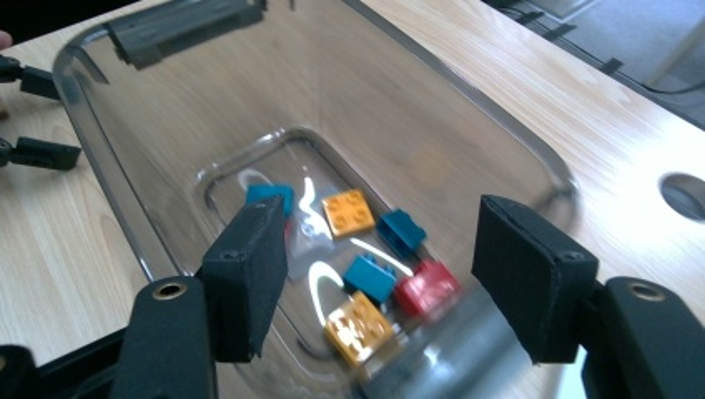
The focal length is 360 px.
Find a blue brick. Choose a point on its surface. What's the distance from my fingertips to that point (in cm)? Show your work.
Where the fingertips would meet: at (380, 220), depth ≈ 11.2 cm
Blue brick: at (403, 235), depth ≈ 25.8 cm
Ahead = object depth - fingertip depth = 25.8 - 11.2 = 14.6 cm
Right of the fingertips ≈ 2.8 cm
Down from the fingertips ≈ 1.9 cm
Straight-line distance = √(ahead² + right² + down²) = √(14.6² + 2.8² + 1.9²) = 15.0 cm
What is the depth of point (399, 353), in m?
0.116
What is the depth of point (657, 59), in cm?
139.4
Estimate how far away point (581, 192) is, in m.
0.303
